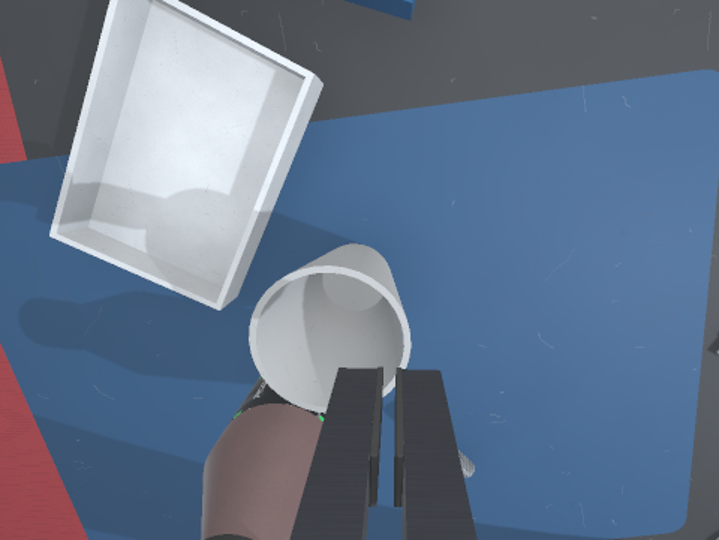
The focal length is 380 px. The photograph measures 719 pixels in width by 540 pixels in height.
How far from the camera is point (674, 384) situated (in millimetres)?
254

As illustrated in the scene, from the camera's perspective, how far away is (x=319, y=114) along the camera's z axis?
0.23m

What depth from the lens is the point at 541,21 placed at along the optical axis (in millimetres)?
206

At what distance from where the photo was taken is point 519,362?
0.26 metres

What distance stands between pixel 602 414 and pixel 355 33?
311 millimetres

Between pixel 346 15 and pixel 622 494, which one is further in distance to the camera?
pixel 622 494

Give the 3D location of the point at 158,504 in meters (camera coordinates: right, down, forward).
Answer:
(-0.159, 0.190, 0.329)

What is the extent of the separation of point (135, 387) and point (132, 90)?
203 millimetres

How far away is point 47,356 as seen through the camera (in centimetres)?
30.0

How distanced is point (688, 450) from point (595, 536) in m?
0.10

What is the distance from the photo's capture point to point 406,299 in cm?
25.9

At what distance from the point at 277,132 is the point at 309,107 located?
0.087 ft

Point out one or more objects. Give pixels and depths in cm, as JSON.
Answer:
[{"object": "cup", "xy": [330, 326], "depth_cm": 23.7}, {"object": "tray", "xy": [181, 149], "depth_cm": 24.6}, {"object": "bottle", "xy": [259, 468], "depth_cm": 15.0}]

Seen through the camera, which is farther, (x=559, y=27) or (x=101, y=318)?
(x=101, y=318)

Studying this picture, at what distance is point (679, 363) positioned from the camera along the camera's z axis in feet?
0.82

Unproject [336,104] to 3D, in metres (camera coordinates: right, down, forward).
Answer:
(-0.012, -0.100, 0.231)

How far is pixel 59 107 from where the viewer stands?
251 millimetres
